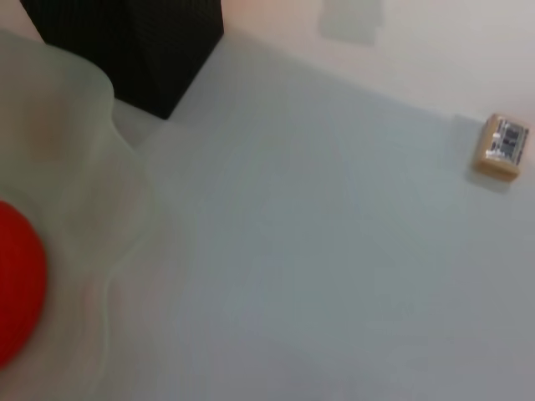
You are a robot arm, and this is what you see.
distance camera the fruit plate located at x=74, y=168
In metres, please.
0.273 m
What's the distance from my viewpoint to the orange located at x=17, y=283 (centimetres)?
23.5 cm
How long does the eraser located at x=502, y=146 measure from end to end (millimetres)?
35 mm
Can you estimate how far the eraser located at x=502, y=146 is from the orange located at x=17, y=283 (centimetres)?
25.5 cm
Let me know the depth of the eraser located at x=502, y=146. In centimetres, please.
27.8 cm
